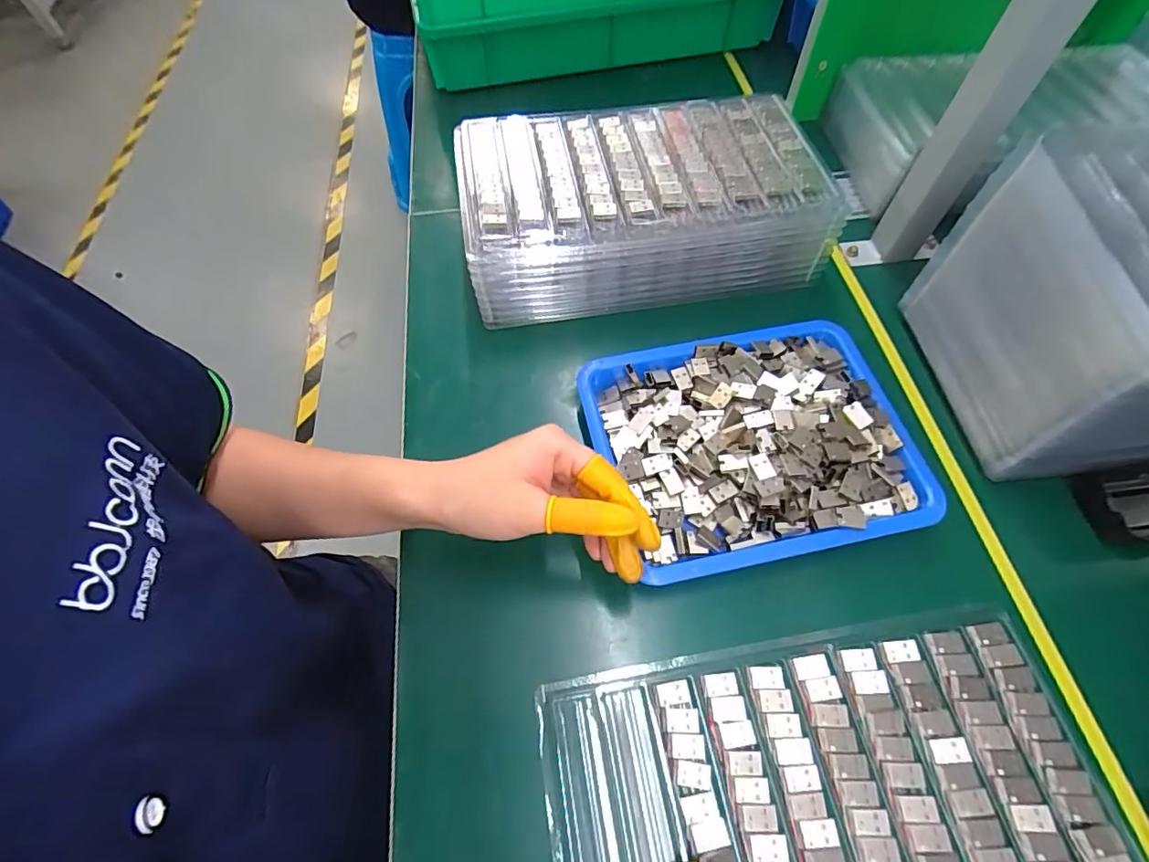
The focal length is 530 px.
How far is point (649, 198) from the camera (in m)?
0.424
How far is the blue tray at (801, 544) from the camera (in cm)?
37.5
